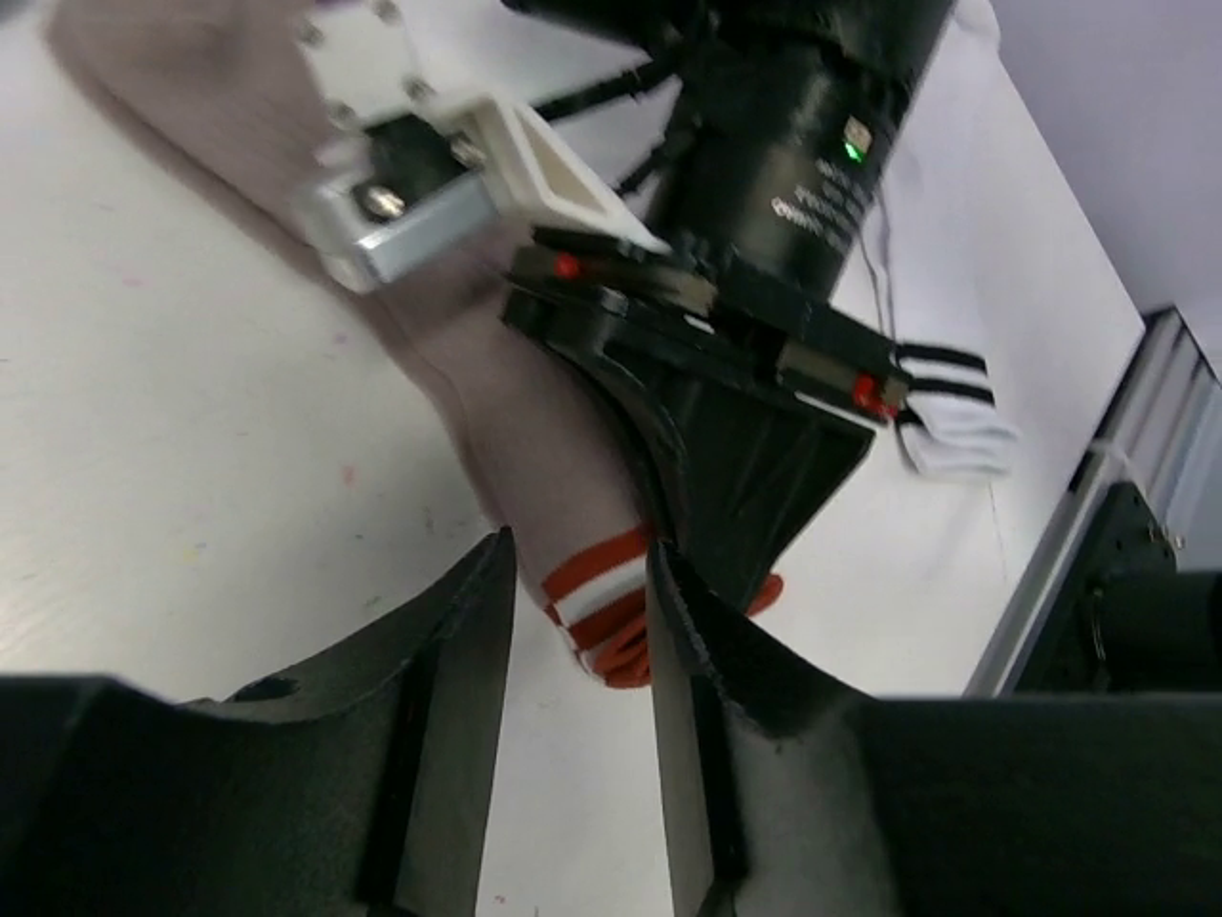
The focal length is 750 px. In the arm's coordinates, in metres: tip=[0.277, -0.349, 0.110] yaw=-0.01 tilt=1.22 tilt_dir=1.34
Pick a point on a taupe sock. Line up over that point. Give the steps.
Taupe sock: at (205, 77)
Spot straight below the gripper: (430, 592)
Gap right in the image ≈ -0.083 m
Gap up in the image ≈ 0.140 m
Image right, in the arm's axes = (cos(yaw), sin(yaw)) = (cos(-0.01), sin(-0.01)) = (1.000, -0.010)
Image up, in the arm's axes = (-sin(yaw), cos(yaw)) = (0.010, 1.000)
Move = gap right · image right + gap up · image up = -0.083 · (1.000, -0.010) + 0.140 · (0.010, 1.000) = (-0.082, 0.141) m
Target = tip + move = (0.277, -0.349) + (-0.082, 0.141) = (0.195, -0.208) m
Length of the move = √((-0.082)² + 0.141²) = 0.163 m
Lined up before the move (within 0.02 m)? 0.163 ≥ 0.02, so no
